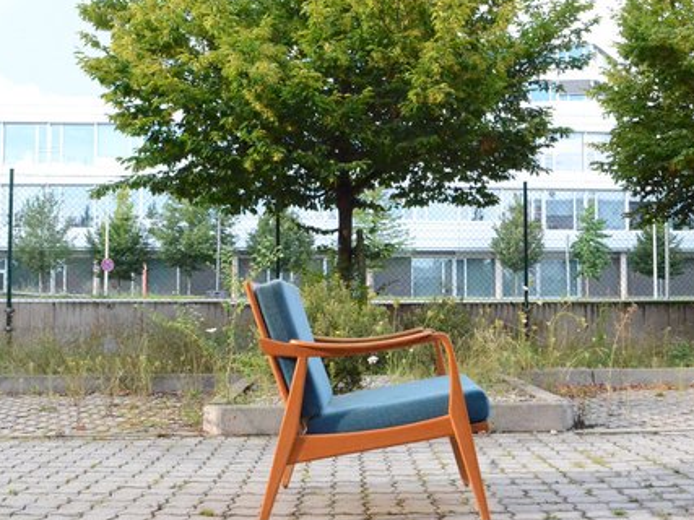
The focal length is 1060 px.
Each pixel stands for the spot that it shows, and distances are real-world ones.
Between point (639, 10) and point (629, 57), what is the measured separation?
102 centimetres

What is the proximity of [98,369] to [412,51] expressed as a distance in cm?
553

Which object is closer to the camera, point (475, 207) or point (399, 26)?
point (399, 26)

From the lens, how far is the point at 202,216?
44305 mm

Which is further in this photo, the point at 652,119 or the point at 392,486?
the point at 652,119

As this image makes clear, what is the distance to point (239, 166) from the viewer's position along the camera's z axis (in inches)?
548

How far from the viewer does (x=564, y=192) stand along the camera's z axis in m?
47.5

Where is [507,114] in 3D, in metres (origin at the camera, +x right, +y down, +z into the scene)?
(2.36, -2.14, 15.43)

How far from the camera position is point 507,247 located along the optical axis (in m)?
16.7

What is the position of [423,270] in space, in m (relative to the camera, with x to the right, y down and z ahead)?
(1.25, 0.17, 17.20)

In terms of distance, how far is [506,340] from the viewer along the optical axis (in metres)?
11.3

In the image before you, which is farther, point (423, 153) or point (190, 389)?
point (423, 153)

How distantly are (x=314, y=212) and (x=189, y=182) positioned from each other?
224 centimetres

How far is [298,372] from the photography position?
469 cm

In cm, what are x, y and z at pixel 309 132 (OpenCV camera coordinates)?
(-49, -167, 1386)

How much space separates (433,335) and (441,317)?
743cm

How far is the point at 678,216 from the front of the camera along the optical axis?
16.8m

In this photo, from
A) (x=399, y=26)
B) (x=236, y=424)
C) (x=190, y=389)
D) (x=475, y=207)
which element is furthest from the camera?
(x=475, y=207)

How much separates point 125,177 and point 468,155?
4.93 m

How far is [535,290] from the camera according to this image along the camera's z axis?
1548cm

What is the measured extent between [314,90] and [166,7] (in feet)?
8.18

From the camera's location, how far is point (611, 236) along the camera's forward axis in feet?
164

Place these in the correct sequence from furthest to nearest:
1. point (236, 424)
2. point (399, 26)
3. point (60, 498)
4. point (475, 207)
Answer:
point (475, 207), point (399, 26), point (236, 424), point (60, 498)
